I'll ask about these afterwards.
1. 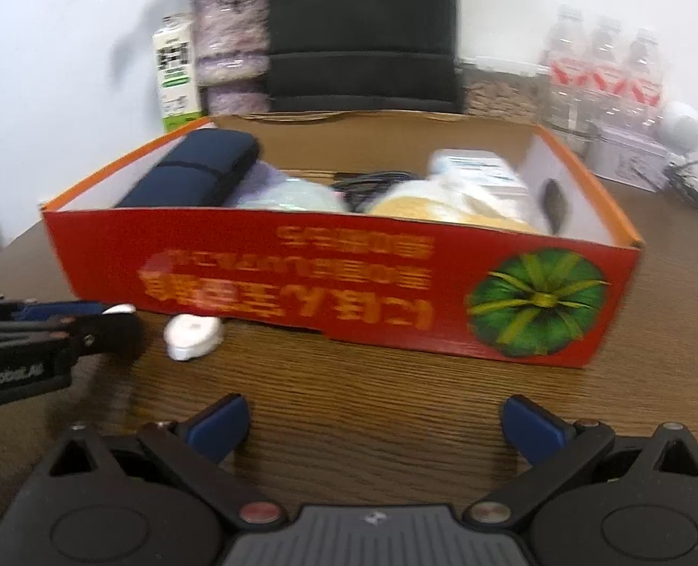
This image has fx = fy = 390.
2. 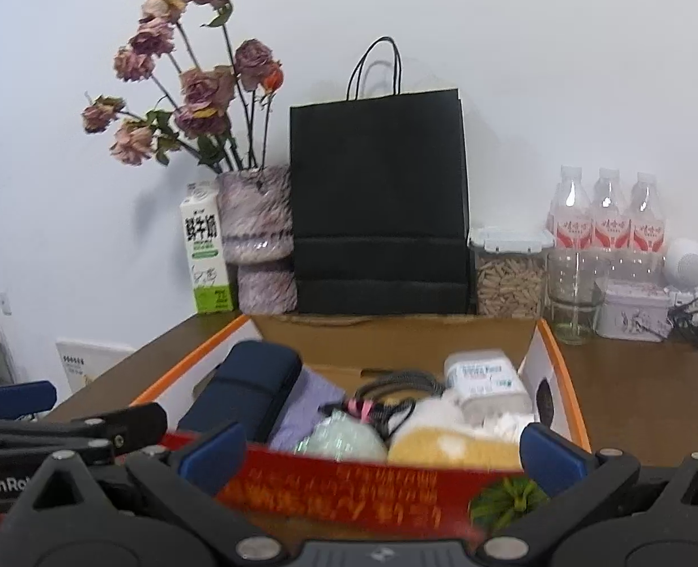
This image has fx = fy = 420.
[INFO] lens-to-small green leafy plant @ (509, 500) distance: 20.4 centimeters.
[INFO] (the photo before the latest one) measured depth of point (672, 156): 40.9 centimeters.
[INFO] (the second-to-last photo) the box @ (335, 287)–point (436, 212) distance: 5.6 centimeters.
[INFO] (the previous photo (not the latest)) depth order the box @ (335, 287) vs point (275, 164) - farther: Point (275, 164).
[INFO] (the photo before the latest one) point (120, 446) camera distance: 7.3 centimeters.
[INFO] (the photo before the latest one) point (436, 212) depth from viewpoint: 17.1 centimeters.
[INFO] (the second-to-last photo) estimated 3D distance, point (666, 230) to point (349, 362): 34.5 centimeters.
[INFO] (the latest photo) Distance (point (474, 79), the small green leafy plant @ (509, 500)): 58.6 centimeters.
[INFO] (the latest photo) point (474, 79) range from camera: 57.8 centimeters.
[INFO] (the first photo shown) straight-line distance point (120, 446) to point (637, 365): 22.3 centimeters.
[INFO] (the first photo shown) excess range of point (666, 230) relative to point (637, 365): 13.1 centimeters.
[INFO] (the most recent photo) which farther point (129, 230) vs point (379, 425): Point (129, 230).
